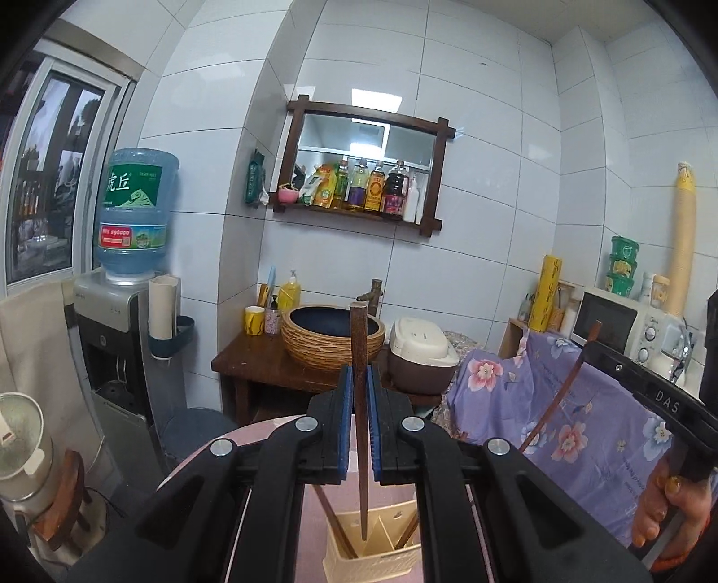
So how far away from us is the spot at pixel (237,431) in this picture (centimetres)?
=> about 54.3 cm
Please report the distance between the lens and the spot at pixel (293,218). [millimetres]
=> about 1178 mm
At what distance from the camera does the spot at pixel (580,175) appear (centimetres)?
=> about 96.3 cm
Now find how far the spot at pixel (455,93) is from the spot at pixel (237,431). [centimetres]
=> about 161.9 cm
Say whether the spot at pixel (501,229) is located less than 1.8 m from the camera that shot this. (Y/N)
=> Y
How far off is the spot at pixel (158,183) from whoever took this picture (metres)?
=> about 0.590 m
